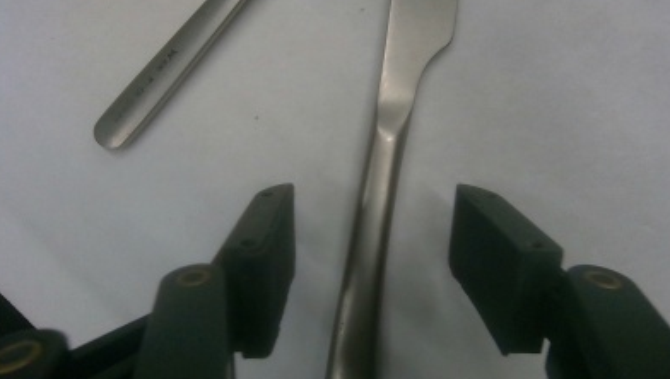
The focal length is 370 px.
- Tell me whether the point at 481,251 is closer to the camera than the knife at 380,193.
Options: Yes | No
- Yes
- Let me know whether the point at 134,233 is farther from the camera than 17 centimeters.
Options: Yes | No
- No
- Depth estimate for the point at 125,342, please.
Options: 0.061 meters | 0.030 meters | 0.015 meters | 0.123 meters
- 0.061 meters
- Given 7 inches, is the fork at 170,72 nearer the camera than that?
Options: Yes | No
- Yes
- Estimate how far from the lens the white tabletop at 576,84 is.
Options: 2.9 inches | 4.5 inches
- 4.5 inches
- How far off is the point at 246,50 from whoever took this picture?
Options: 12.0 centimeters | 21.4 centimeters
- 12.0 centimeters
